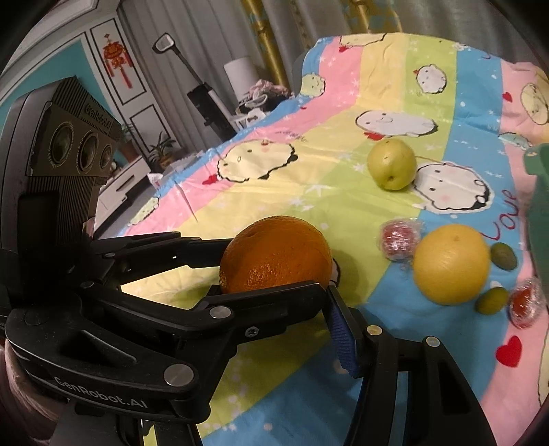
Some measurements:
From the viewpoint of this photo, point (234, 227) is 23.6 cm away.
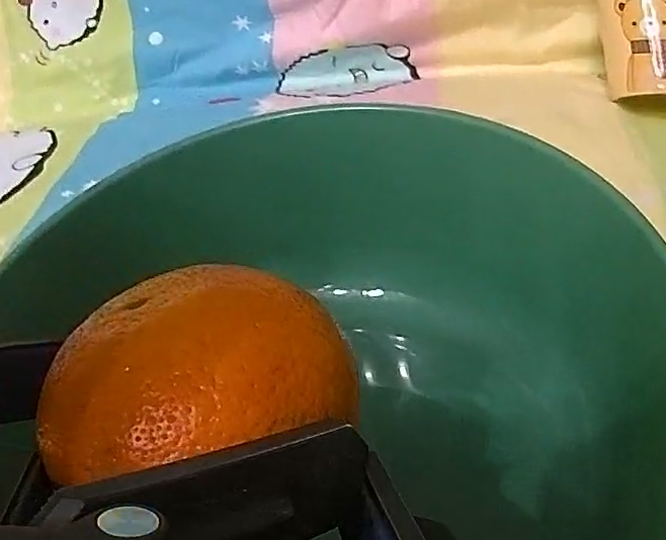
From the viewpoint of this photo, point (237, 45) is 45.3 cm away.
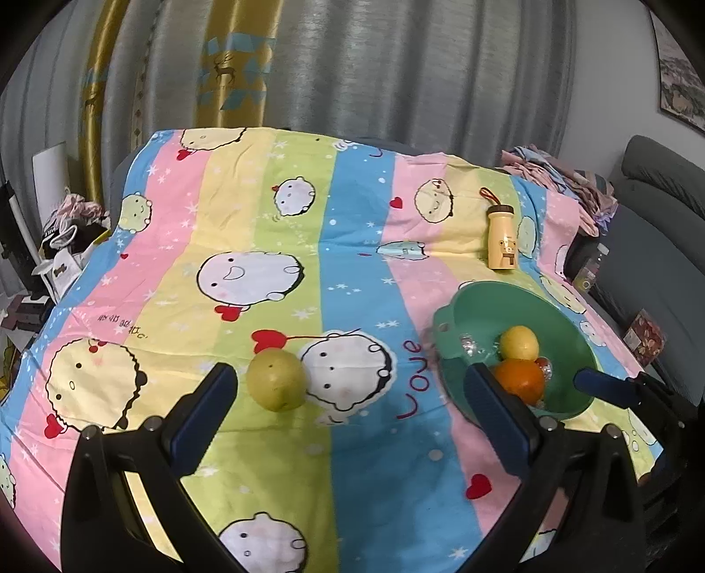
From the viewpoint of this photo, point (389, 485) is 17.9 cm away.
